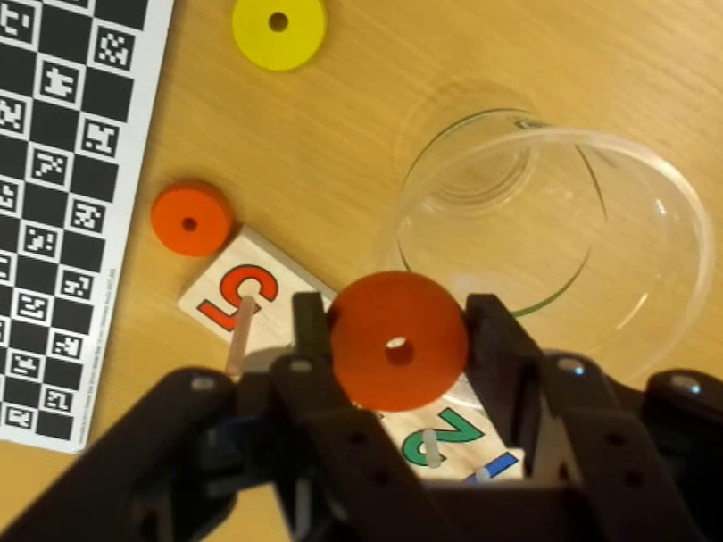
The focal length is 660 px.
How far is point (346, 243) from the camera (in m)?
0.31
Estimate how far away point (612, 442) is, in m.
0.10
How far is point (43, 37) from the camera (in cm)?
26.3
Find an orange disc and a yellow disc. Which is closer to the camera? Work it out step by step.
Orange disc: pixel (401, 341), depth ≈ 16.3 cm
Yellow disc: pixel (278, 12), depth ≈ 25.1 cm
Comparison: 16.3 < 25.1
Closer: orange disc
